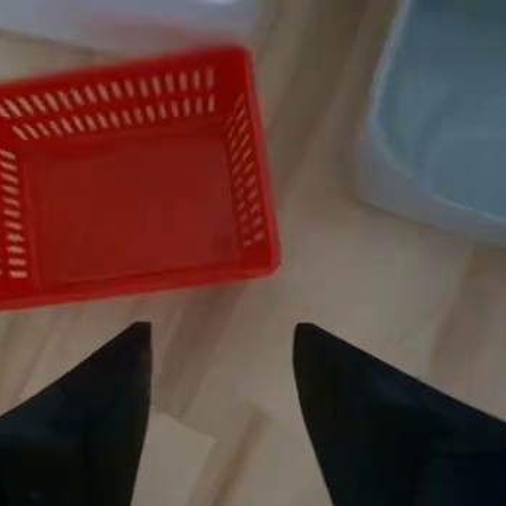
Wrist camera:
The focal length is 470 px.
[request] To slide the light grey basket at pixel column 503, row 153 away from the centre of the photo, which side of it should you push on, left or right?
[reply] left
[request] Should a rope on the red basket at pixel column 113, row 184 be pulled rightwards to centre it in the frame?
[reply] yes
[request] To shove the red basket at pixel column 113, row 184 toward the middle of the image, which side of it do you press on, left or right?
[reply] left
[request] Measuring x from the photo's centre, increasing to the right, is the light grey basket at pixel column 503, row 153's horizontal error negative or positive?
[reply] positive
